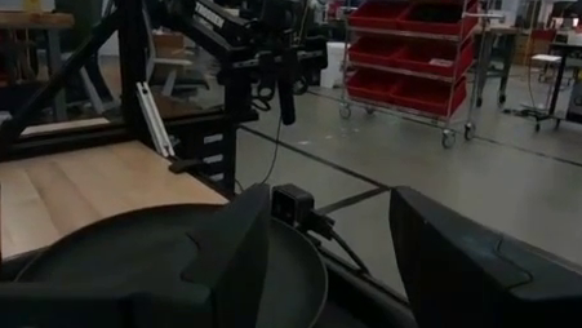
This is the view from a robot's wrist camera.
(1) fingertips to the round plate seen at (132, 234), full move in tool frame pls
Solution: left 18 cm, then down 19 cm, then forward 27 cm
